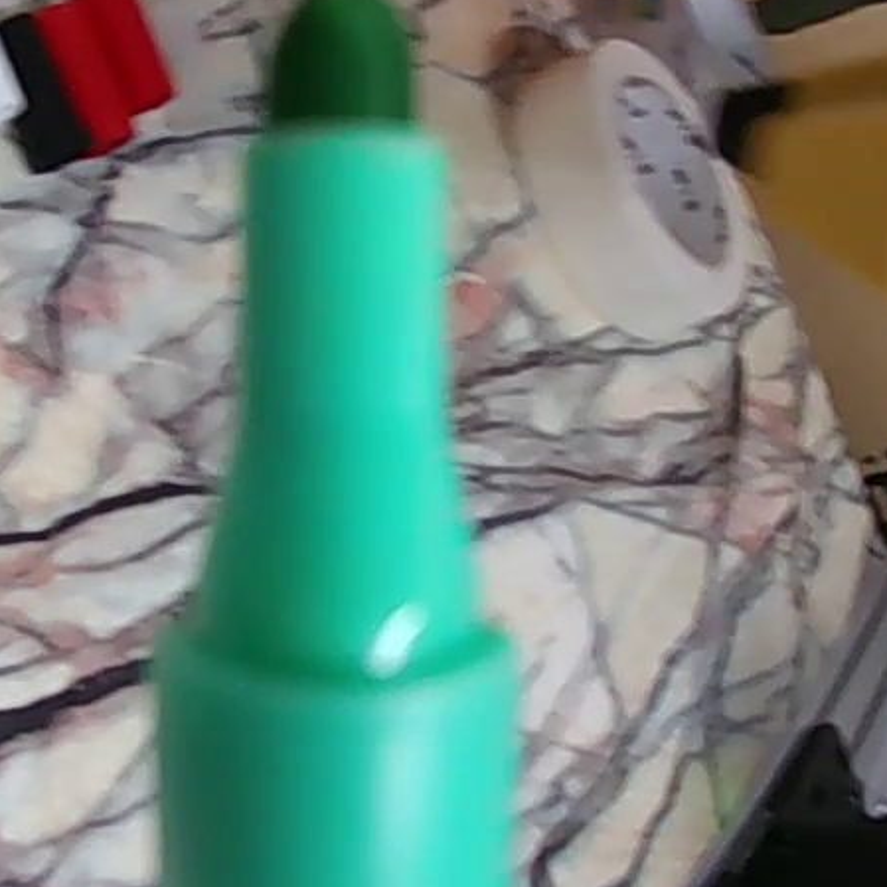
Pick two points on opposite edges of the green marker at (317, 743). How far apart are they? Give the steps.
Physical span ≈ 1.3 cm
Endpoints: (159, 743), (516, 743)
Span in pixels = 516 − 159 = 357 px
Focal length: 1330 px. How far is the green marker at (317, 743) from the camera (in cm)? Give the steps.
Depth = focal length × physical span / span in pixels = 1330 × 1.3 / 357 = 4.8 cm
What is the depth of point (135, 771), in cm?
27.8
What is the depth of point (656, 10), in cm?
53.7
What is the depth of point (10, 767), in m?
0.255
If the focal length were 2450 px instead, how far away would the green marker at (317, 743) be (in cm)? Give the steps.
Depth = focal length × physical span / span in pixels = 2450 × 1.3 / 357 = 8.9 cm
